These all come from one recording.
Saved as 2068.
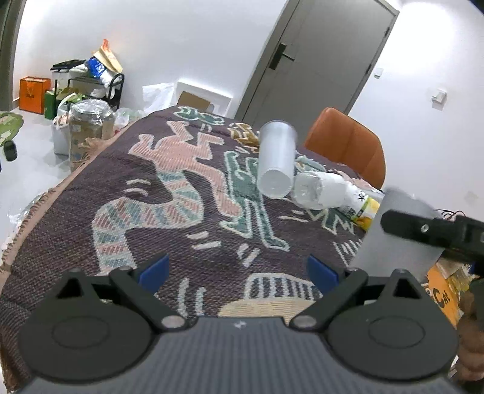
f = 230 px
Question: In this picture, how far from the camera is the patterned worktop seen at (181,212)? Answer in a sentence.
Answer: The estimated depth of the patterned worktop seen at (181,212) from the camera is 25.1 cm.

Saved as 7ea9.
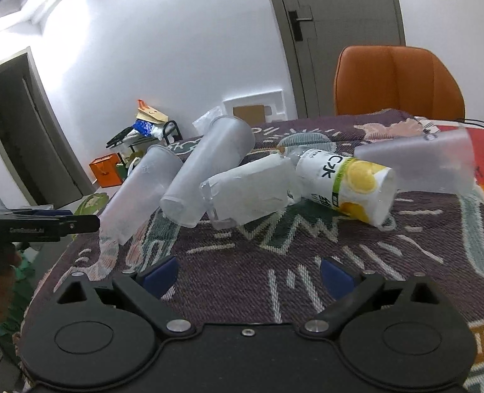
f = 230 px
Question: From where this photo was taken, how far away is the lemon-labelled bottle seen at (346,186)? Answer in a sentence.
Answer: The estimated depth of the lemon-labelled bottle seen at (346,186) from the camera is 20.3 cm.

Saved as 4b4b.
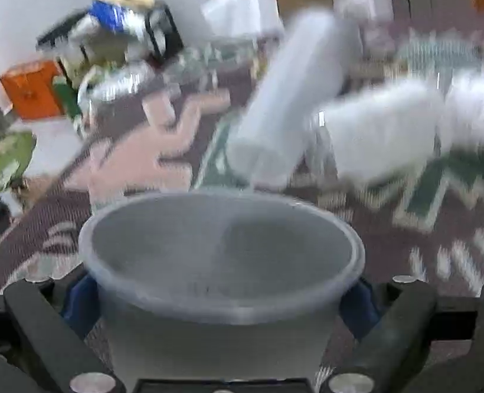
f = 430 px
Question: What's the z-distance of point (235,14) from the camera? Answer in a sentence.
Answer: In camera coordinates, point (235,14) has a depth of 157.7 cm.

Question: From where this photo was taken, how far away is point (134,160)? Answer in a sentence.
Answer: From the lens, point (134,160) is about 43.5 cm away.

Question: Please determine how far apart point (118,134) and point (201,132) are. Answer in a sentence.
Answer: The straight-line distance between point (118,134) and point (201,132) is 11.2 cm.

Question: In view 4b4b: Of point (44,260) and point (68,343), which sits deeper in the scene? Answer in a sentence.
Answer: Depth comparison of point (44,260) and point (68,343): the farther is point (44,260).

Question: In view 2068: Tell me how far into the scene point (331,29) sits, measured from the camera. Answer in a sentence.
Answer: The distance from the camera to point (331,29) comes out to 122.3 cm.

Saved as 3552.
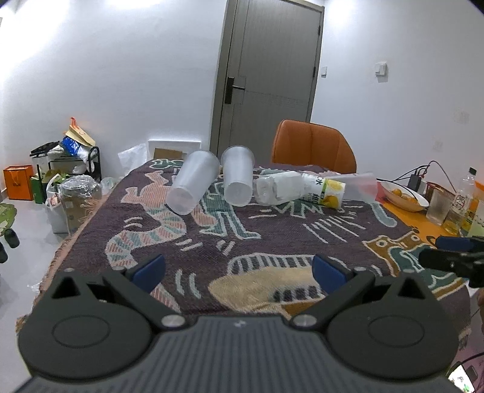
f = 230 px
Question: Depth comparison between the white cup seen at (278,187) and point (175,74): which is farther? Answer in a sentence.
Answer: Between the white cup seen at (278,187) and point (175,74), the one lying at greater depth is point (175,74).

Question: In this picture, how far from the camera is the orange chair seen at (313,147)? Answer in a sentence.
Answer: In camera coordinates, the orange chair seen at (313,147) has a depth of 101.0 cm.

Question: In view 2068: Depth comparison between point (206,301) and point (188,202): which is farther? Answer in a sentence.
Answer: Comparing point (188,202) and point (206,301), the more distant object is point (188,202).

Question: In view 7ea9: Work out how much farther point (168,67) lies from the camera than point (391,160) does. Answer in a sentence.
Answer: Behind point (391,160), at a greater camera distance, sits point (168,67), by 131.4 cm.

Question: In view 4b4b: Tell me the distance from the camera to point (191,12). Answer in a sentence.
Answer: Point (191,12) appears at a camera distance of 181.7 cm.

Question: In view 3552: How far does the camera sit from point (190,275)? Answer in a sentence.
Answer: The scene depth at point (190,275) is 25.1 cm.

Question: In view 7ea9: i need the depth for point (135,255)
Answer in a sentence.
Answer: The distance between the lens and point (135,255) is 27.5 cm.

